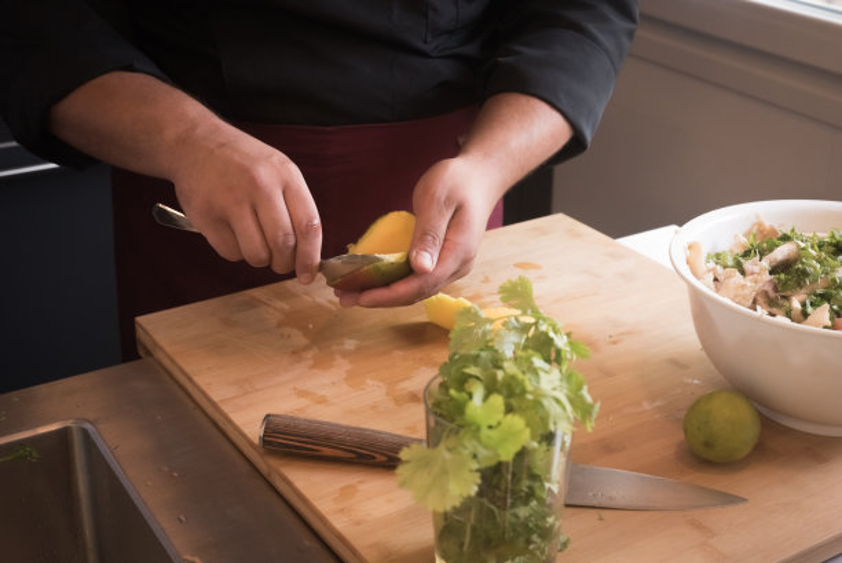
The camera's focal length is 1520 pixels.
(1) From the camera, how far is the chef knife at (578, 485)? Report lengths in m. Number only.
Solution: 0.991
(2) Let me know the depth of the lime at (721, 426). Report lengths in m. Number only.
Solution: 1.005
(3) Relative to the camera, is the dark red apron at (330, 178) nearer than pixel (290, 404)? Write 1 for yes and 0 for no.
Solution: 0
(4) Distance of the dark red apron at (330, 178) relative to the chef knife at (578, 485)? Report lengths in m. Number only.
Solution: 0.454
(5) Q: distance between pixel (40, 143) and the lime at (721, 426)? Report lengths in m. Number only.
Solution: 0.594
